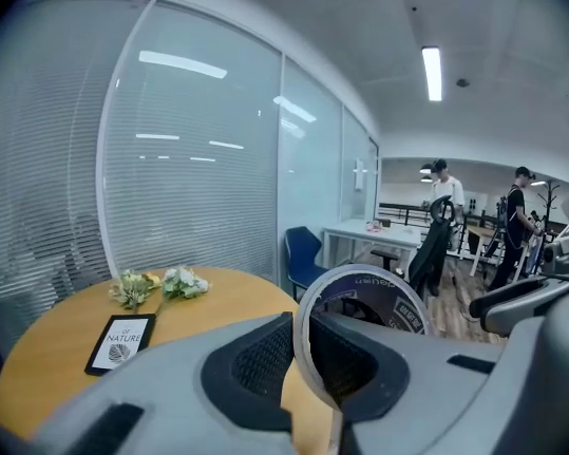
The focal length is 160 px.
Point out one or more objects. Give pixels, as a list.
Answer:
- tape (363, 306)

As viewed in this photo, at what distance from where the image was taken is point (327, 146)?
1.642 meters

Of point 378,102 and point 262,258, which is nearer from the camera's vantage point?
point 262,258

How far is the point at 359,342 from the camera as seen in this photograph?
2.37 inches

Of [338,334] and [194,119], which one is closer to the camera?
[338,334]

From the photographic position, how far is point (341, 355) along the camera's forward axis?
0.066m

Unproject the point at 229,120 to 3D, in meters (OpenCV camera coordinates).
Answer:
(-0.349, -0.668, 0.878)

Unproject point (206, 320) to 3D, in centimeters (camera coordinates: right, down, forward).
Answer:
(-22.9, 26.6, 39.9)

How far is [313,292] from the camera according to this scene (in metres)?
0.101

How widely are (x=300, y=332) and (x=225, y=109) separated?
1163mm

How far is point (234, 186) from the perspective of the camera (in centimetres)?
98.8

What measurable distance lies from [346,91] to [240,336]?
2811 mm

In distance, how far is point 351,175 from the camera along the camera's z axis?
2.143 m

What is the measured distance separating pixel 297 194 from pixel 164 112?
111.5 centimetres

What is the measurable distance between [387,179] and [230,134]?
4222 mm

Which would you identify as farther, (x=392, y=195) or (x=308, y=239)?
(x=392, y=195)

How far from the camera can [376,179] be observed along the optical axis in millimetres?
3166

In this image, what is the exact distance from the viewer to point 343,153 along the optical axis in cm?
191.3
